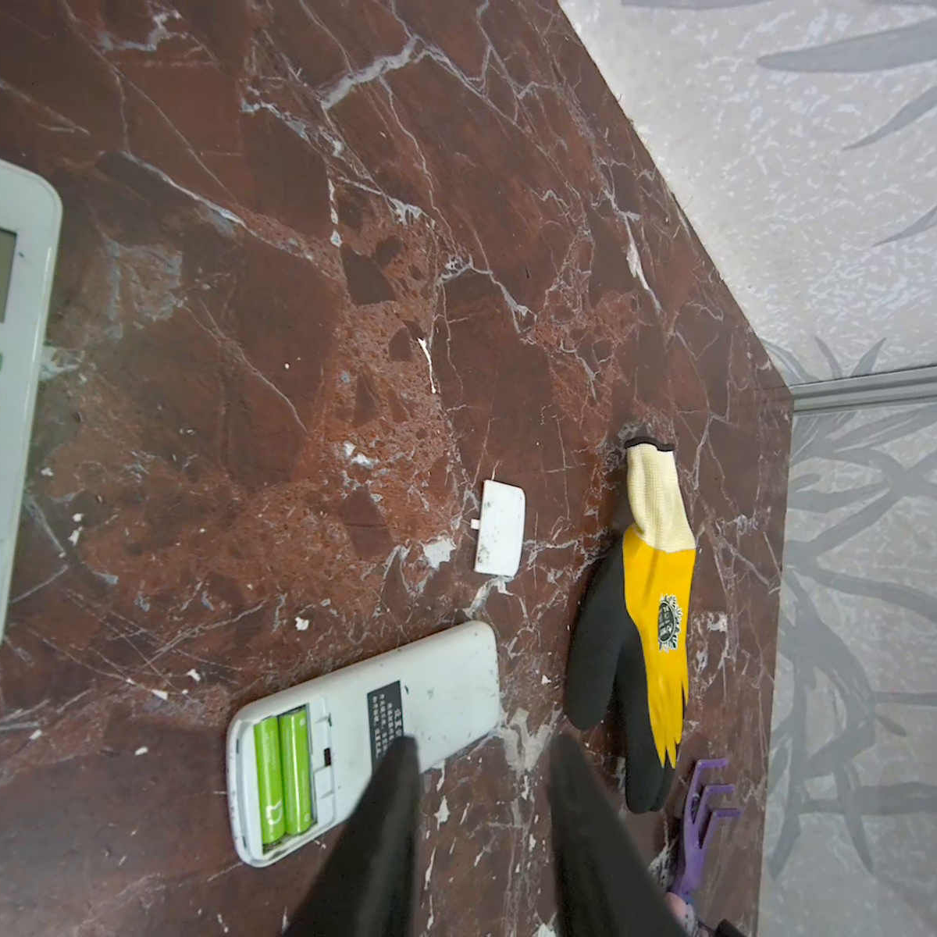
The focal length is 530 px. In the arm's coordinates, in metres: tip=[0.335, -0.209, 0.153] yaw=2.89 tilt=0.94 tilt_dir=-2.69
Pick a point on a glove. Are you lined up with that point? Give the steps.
Glove: pixel (625, 658)
Going straight down, the gripper lands at: (196, 641)
Offset right in the picture ≈ 0.265 m
Offset up in the picture ≈ -0.051 m
Picture right, in the arm's axes = (cos(yaw), sin(yaw)) = (cos(2.89), sin(2.89)) = (-0.969, 0.249)
Picture up, in the arm's axes = (-sin(yaw), cos(yaw)) = (-0.249, -0.969)
Move = offset right × picture right + offset up × picture up = 0.265 × (-0.969, 0.249) + (-0.051) × (-0.249, -0.969) = (-0.244, 0.115) m
New position = tip + move = (0.335, -0.209) + (-0.244, 0.115) = (0.091, -0.094) m
Length of the move = √((-0.244)² + 0.115²) = 0.270 m
Lined up (within 0.02 m)? 0.270 ≥ 0.02, so no
